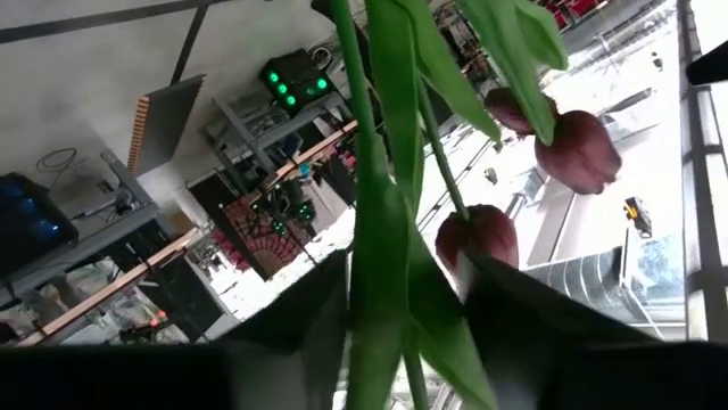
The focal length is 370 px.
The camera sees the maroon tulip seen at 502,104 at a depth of 182 millimeters.
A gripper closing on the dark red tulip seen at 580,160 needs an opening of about 38 millimeters.
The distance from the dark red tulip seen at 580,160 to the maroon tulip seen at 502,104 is 45 millimeters.
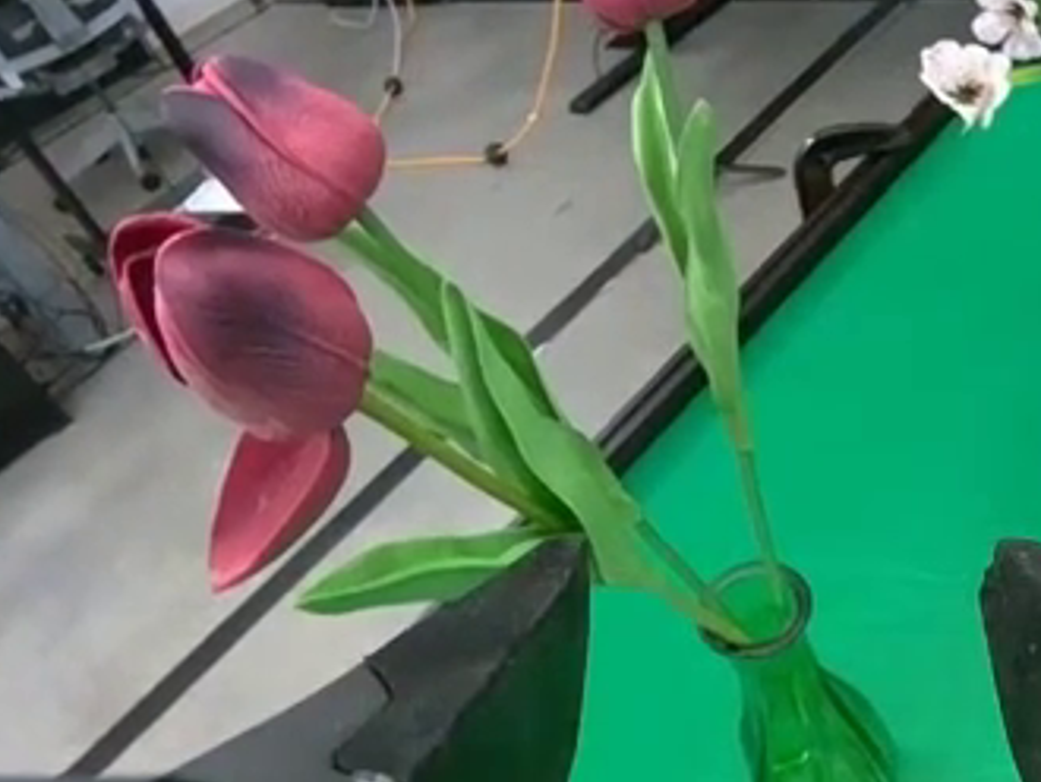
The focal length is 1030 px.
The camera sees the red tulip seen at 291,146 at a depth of 214 millimeters.
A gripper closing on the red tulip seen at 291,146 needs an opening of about 29 millimeters.
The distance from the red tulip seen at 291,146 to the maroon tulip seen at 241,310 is 73 millimeters.
